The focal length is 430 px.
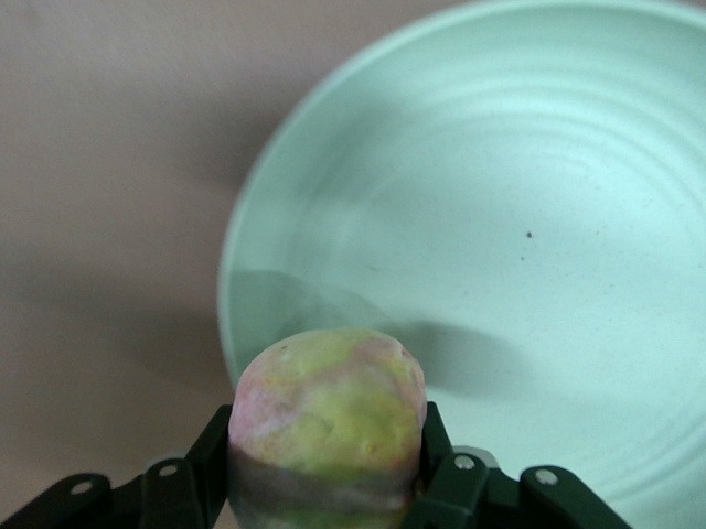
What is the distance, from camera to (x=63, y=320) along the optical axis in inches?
8.73

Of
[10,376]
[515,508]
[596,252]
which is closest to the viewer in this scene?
[515,508]

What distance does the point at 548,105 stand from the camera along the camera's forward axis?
0.149 m

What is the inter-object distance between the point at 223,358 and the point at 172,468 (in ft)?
0.325

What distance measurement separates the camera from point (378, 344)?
143mm

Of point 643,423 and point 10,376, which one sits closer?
point 643,423

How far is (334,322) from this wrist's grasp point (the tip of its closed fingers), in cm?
4.2

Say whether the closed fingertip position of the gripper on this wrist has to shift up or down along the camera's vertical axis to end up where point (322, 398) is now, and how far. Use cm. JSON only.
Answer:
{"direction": "up", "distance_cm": 2.1}

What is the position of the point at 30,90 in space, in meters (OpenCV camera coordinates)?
(-0.147, -0.079, 0.191)

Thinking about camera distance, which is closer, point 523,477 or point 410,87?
point 523,477

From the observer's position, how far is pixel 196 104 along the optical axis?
0.584ft

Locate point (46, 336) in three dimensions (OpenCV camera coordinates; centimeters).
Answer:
(-16.6, 3.8, 22.7)

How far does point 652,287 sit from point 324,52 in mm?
153

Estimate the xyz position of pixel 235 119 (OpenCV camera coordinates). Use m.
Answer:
(-0.050, -0.061, 0.177)

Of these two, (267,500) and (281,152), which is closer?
(267,500)

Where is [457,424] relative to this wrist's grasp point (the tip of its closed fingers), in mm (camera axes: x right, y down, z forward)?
(56, 10, 24)

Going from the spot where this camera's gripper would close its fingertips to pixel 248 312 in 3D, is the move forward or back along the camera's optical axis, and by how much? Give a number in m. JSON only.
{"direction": "forward", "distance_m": 0.020}

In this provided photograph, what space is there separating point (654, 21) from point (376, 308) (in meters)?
0.134

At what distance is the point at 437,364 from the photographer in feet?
0.600

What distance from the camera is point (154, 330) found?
21.2 centimetres

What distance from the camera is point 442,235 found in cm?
16.8

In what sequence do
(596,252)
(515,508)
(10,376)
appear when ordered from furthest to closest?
(10,376), (596,252), (515,508)

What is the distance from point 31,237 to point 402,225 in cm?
18.6

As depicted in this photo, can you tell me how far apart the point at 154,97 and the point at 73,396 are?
16.9cm

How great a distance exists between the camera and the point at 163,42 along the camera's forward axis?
17.4 cm

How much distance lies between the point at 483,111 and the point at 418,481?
126 millimetres

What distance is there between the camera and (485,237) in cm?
16.6
